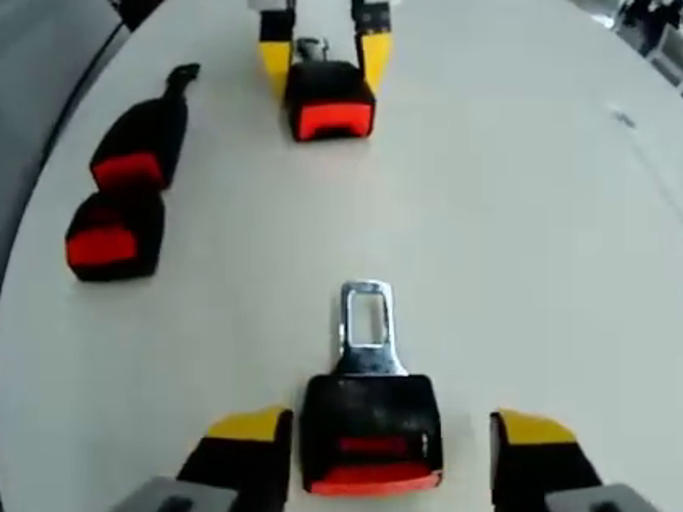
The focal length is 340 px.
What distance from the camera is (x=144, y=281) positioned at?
6.01 inches

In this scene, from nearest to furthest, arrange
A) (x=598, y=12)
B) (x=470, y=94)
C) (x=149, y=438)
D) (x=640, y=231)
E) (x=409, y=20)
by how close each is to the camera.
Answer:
(x=149, y=438)
(x=640, y=231)
(x=470, y=94)
(x=409, y=20)
(x=598, y=12)

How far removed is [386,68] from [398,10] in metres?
0.19

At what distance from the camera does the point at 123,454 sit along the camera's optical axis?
0.11 meters

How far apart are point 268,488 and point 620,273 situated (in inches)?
9.46

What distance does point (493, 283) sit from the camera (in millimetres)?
166

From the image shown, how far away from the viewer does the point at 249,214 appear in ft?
0.58

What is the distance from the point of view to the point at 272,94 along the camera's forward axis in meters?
0.23

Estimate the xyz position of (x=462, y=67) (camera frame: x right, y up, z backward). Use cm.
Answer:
(11.6, 19.1, -28.9)

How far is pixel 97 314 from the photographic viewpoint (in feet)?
0.46

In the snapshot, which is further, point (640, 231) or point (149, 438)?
point (640, 231)

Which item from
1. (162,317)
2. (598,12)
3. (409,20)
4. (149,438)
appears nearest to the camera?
(149,438)

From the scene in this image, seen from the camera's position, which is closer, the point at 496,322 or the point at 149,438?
the point at 149,438

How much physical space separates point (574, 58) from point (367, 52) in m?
0.44

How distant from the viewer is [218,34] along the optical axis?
0.30 meters

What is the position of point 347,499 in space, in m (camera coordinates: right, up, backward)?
(0.000, -0.097, -0.111)

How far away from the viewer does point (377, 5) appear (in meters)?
0.17

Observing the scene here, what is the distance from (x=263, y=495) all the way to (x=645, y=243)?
30.1 centimetres

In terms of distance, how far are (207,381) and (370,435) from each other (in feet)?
0.24

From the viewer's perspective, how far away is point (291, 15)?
0.17 m

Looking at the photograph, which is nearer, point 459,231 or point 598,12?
point 459,231

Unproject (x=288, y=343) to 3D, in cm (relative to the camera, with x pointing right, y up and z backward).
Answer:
(-2.4, -3.8, -14.4)

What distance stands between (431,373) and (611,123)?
14.76 inches
